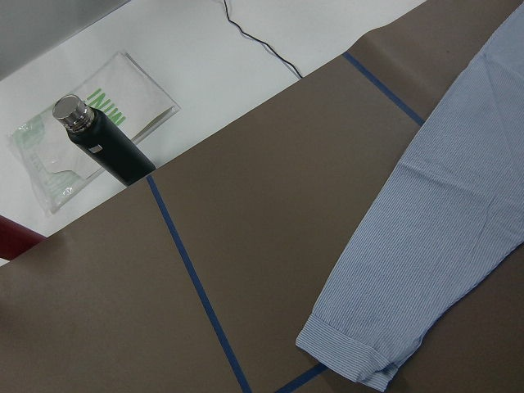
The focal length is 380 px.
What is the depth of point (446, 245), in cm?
47.9
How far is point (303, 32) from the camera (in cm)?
86.0
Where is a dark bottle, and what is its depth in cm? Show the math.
Pixel: (92, 131)
Opposite edges: (87, 153), (116, 125)
Size in the image = √((116 − 87)² + (153 − 125)²) = 40 px
Actual size ≈ 7.0 cm
Depth = focal length × actual size ÷ size in the image = 380 × 7.0 ÷ 40 = 66.5 cm
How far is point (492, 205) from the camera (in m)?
0.485
